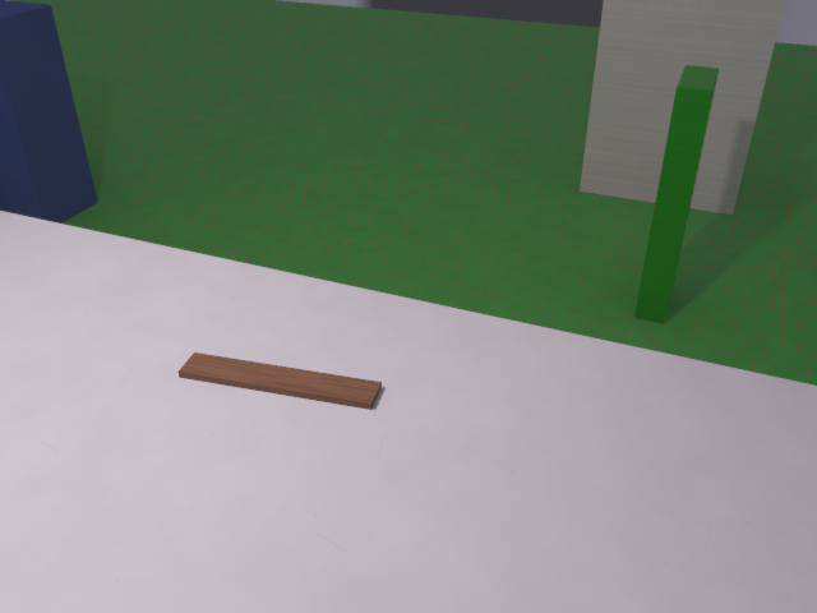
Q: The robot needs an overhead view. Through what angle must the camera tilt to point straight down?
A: 58 deg.
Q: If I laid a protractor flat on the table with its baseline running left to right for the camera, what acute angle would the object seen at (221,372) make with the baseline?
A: 15 deg.
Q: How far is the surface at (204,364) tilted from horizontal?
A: 0 deg.
